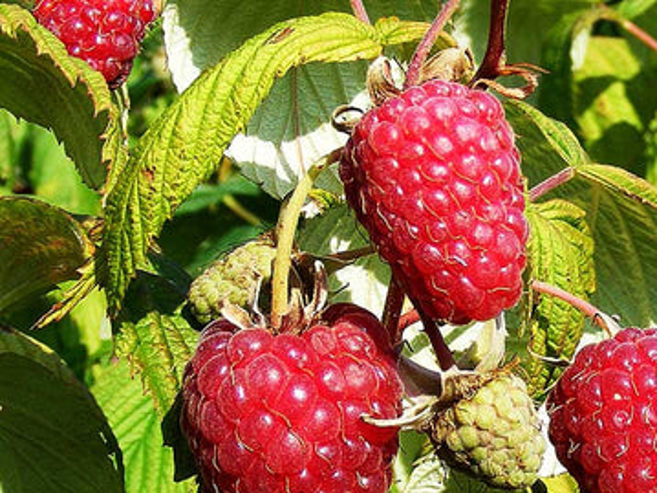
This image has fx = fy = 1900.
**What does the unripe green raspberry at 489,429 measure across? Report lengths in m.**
0.010

